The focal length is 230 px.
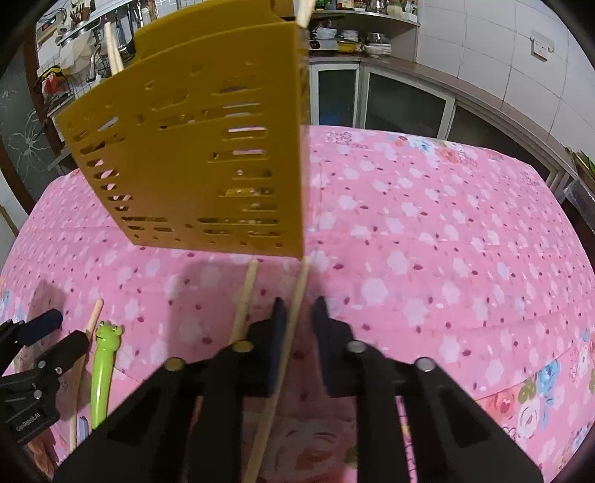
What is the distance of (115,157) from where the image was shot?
0.091 meters

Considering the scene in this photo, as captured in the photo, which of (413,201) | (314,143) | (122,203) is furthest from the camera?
(314,143)

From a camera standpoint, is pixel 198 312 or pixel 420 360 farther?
pixel 198 312

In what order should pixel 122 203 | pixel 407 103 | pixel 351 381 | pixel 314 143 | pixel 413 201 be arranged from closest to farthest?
pixel 351 381 < pixel 122 203 < pixel 413 201 < pixel 314 143 < pixel 407 103

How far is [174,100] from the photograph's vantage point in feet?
0.230

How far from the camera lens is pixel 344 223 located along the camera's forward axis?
0.163 meters

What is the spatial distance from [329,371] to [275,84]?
0.103 m

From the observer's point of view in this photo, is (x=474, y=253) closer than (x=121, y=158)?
No

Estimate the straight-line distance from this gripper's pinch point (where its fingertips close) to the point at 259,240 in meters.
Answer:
0.047

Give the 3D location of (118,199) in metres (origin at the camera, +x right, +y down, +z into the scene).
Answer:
(-0.124, -0.031, 0.121)

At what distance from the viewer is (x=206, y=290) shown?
13.5 centimetres

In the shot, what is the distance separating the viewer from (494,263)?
13.5 centimetres

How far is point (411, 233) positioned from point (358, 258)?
0.050m

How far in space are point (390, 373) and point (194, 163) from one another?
0.119m

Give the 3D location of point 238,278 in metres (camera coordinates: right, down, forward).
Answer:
(-0.038, 0.022, 0.140)

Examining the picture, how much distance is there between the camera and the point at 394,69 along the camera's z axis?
2.417 feet

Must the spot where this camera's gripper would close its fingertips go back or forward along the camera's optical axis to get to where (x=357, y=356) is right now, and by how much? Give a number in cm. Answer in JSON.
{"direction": "back", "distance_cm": 5.6}

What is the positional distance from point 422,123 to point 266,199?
1.046 meters

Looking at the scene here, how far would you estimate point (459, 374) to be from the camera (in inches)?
3.65

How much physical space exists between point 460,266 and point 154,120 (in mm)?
204

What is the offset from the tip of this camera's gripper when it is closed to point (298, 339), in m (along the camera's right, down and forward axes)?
(-0.001, 0.015, -0.013)

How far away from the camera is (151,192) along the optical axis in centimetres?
11.3

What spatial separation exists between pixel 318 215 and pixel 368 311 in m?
0.080

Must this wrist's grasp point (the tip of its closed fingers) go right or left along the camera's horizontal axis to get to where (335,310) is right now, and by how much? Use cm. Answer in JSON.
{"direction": "right", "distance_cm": 2.0}

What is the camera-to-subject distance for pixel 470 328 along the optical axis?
0.108 meters

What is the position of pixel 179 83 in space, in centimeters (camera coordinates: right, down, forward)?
(-4.7, -6.3, 6.4)

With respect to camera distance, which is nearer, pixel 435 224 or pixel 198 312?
pixel 198 312
